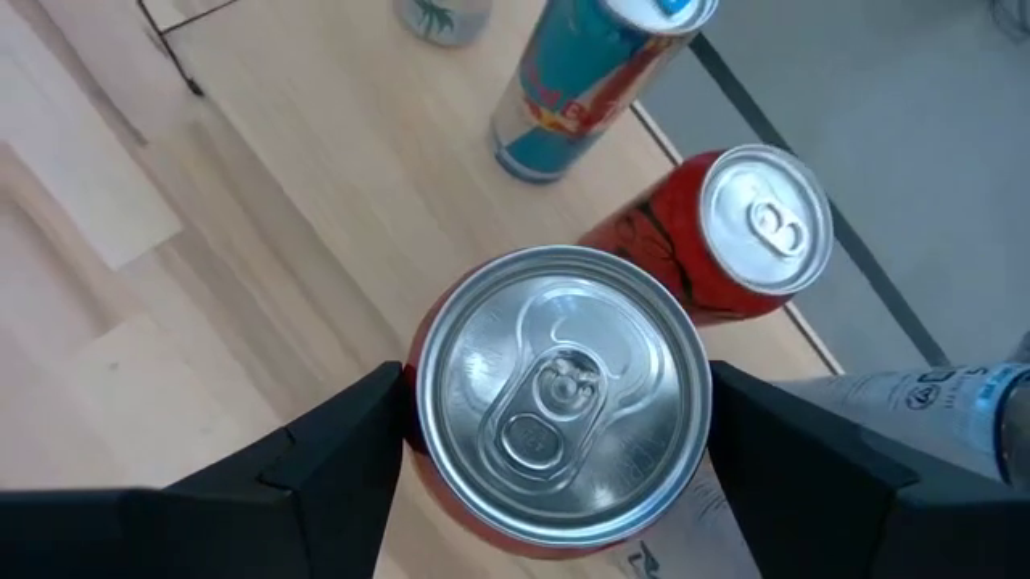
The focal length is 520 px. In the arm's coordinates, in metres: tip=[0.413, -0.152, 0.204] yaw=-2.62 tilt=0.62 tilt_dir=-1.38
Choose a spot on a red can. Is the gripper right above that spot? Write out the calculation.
Red can: at (562, 404)
Spot straight below the gripper: (560, 381)
Offset right in the image ≈ -0.003 m
Offset up in the image ≈ -0.004 m
Image right, in the arm's axes = (cos(yaw), sin(yaw)) = (cos(-2.62), sin(-2.62)) = (-0.867, -0.498)
Image up, in the arm's axes = (-sin(yaw), cos(yaw)) = (0.498, -0.867)
Move = offset right * image right + offset up * image up = -0.003 * (-0.867, -0.498) + (-0.004) * (0.498, -0.867) = (0.001, 0.005) m
New position = tip + move = (0.413, -0.152) + (0.001, 0.005) = (0.414, -0.147) m
Distance to move = sqrt(0.001^2 + 0.005^2) = 0.005 m
Lined up (within 0.02 m)? 0.005 < 0.02, so yes
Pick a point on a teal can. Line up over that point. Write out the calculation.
Teal can: at (588, 81)
Spot straight below the gripper: (560, 381)
Offset right in the image ≈ 0.034 m
Offset up in the image ≈ 0.117 m
Image right, in the arm's axes = (cos(yaw), sin(yaw)) = (cos(-2.62), sin(-2.62)) = (-0.867, -0.498)
Image up, in the arm's axes = (-sin(yaw), cos(yaw)) = (0.498, -0.867)
Move = offset right * image right + offset up * image up = 0.034 * (-0.867, -0.498) + 0.117 * (0.498, -0.867) = (0.029, -0.118) m
New position = tip + move = (0.413, -0.152) + (0.029, -0.118) = (0.442, -0.270) m
Distance to move = sqrt(0.029^2 + (-0.118)^2) = 0.122 m
Lined up before moving (within 0.02 m)? 0.122 >= 0.02, so no
